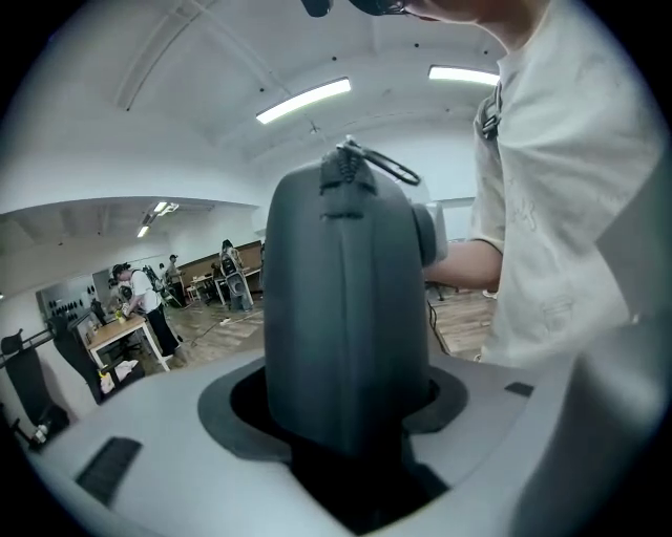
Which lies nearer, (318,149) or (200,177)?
(200,177)

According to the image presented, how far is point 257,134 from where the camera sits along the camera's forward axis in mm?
2268

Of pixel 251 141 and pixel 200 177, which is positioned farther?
pixel 251 141

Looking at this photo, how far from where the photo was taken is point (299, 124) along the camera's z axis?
2.24m

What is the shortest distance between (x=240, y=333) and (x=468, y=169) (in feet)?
16.47

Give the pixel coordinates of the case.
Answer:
(347, 314)

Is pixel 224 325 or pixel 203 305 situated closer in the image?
pixel 224 325

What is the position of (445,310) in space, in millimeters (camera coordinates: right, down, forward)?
(1401, 558, 1722)

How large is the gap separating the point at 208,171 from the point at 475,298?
4517 mm

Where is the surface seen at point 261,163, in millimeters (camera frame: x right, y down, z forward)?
(-1642, -2361, 3037)

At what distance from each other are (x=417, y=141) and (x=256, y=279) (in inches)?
193.56

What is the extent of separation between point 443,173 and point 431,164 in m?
0.30

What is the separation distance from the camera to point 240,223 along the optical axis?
363.7 cm

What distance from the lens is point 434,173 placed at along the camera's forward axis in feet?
7.93

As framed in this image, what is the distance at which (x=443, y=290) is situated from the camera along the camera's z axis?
2.27 meters

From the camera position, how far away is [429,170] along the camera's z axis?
2.42m

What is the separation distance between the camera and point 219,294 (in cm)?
384.8

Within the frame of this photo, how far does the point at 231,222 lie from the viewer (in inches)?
145.13
